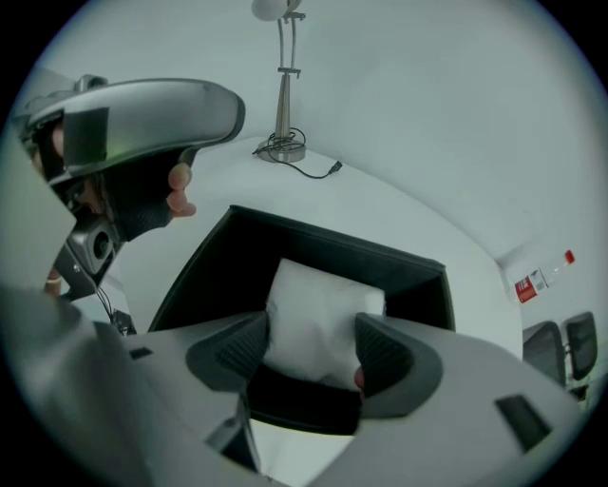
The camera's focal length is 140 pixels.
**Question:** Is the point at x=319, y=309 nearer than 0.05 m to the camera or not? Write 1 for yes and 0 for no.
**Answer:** 0

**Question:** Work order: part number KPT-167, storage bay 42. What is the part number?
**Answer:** The part number is KPT-167.

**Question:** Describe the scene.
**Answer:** A gripper with dark ribbed fingertips holds a soft white object over a black open container on a white table. A lamp with a coiled cable stands behind it, and a hand holds another grey device on the left. A bottle with a red cap and label and some dark chair-like shapes are off to the right.

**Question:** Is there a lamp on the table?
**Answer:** Yes, a lamp stands at the back of the table.

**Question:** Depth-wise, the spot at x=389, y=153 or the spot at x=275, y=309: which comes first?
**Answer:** The spot at x=275, y=309.

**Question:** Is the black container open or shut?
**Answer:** The black container is open at the top.

